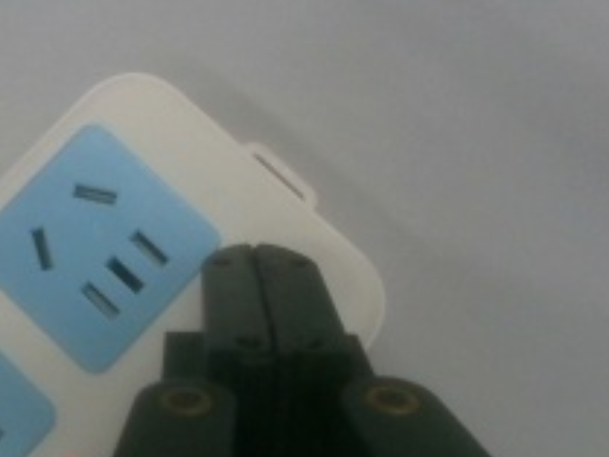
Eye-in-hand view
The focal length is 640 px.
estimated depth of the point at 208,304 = 3 inches
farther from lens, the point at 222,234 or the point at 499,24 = the point at 499,24
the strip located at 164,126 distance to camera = 5 inches
